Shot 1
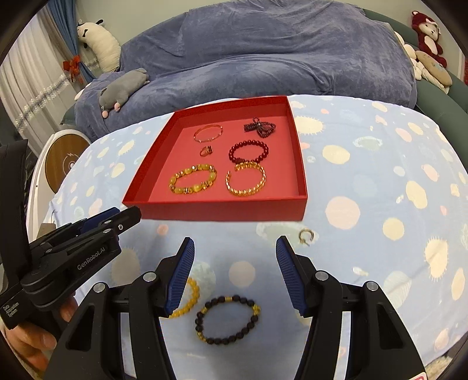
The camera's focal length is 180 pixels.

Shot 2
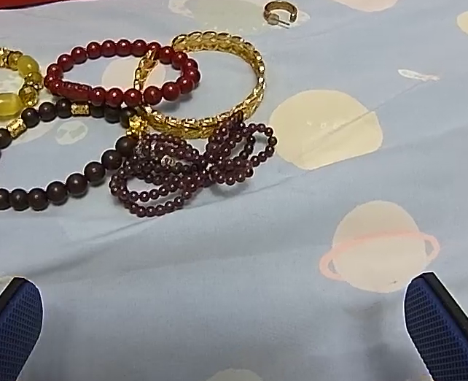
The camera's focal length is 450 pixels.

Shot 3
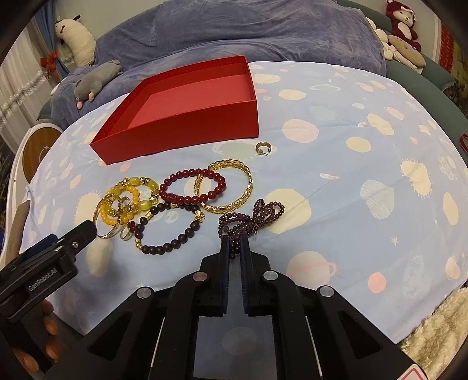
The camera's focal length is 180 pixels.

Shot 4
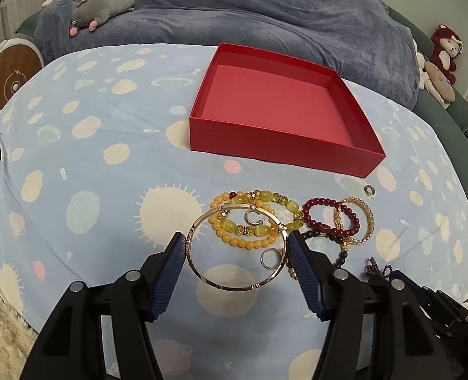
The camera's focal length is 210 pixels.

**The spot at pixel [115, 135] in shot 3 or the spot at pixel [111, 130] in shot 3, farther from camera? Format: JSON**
{"answer": "spot at pixel [111, 130] in shot 3"}

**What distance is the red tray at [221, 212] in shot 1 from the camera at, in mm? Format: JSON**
{"answer_mm": 205}

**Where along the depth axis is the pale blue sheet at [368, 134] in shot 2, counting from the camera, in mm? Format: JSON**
{"answer_mm": 179}

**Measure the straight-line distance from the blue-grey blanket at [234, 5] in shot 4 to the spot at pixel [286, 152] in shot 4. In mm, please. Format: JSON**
{"answer_mm": 1175}

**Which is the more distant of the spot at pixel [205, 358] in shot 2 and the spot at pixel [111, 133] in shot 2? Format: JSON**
{"answer": "spot at pixel [111, 133] in shot 2"}

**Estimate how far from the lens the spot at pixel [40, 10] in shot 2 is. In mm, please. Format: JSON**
{"answer_mm": 226}

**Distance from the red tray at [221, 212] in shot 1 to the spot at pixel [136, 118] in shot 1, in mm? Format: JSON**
{"answer_mm": 1003}

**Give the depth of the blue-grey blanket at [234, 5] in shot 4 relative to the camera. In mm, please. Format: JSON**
{"answer_mm": 831}

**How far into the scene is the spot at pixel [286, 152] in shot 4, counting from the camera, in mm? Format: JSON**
{"answer_mm": 222}

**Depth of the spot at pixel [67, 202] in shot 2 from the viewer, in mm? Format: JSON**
{"answer_mm": 161}

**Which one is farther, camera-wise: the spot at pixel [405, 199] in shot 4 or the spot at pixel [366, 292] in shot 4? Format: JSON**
{"answer": "spot at pixel [405, 199] in shot 4"}

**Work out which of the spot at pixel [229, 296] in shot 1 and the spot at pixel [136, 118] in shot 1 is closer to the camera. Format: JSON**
{"answer": "spot at pixel [229, 296] in shot 1"}

